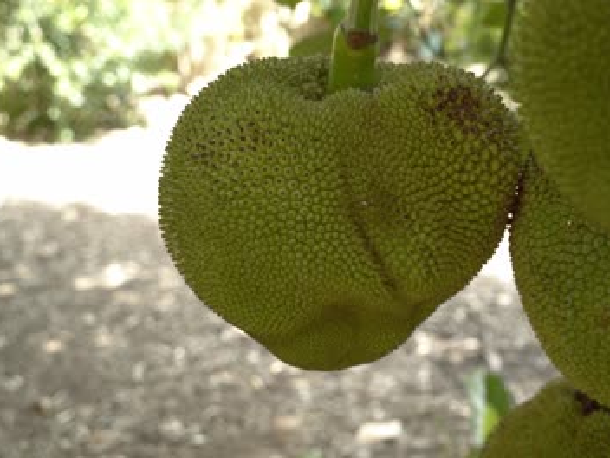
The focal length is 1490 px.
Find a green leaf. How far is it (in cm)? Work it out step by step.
Location: (487, 403)
Edges: (479, 448), (489, 372)
Span in the image = √((489 - 479)² + (448 - 372)²) = 77 px
True span ≈ 6.6 cm
Distance from the camera = focal length · true span / span in the image = 1490 · 6.6 / 77 = 127.7 cm
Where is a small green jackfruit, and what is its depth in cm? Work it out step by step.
Location: (337, 203)
Edges: (163, 238), (520, 165)
Span in the image = √((520 - 163)² + (238 - 165)²) = 364 px
True span ≈ 20.1 cm
Distance from the camera = focal length · true span / span in the image = 1490 · 20.1 / 364 = 82.3 cm
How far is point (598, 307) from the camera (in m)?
0.754
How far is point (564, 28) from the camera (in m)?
0.676
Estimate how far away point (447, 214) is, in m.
0.807
